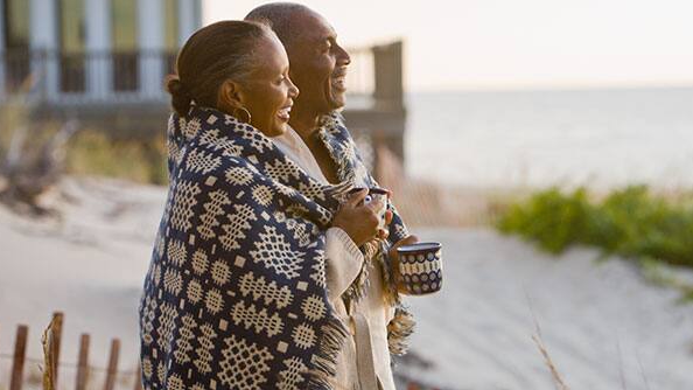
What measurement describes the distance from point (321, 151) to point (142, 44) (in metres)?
19.9

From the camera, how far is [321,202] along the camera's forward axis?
317cm

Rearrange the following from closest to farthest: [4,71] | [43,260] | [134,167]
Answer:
[43,260]
[134,167]
[4,71]

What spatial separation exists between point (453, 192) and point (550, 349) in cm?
783

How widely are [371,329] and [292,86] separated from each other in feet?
1.97

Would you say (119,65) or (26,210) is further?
(119,65)

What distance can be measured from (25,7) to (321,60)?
20.9 meters

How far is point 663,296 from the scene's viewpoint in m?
11.3

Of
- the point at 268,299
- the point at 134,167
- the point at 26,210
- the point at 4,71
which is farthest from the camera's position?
the point at 4,71

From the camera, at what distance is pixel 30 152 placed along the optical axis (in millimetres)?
12280

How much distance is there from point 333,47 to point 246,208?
61 centimetres

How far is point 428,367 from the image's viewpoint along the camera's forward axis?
900 centimetres

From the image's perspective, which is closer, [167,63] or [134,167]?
[134,167]

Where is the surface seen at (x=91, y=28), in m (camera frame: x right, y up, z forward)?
(-4.07, 2.65, 22.82)

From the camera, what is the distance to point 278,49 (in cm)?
313

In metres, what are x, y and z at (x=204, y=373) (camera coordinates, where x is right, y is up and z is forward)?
(-0.30, -0.38, 3.03)

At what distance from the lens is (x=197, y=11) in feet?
75.2

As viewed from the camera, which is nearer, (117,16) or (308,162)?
(308,162)

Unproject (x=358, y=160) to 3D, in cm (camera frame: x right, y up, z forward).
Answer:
(3, 8, 351)

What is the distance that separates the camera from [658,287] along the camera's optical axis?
11479 millimetres

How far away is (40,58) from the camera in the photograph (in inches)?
839

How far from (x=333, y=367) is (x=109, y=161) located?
586 inches

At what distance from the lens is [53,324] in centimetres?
332
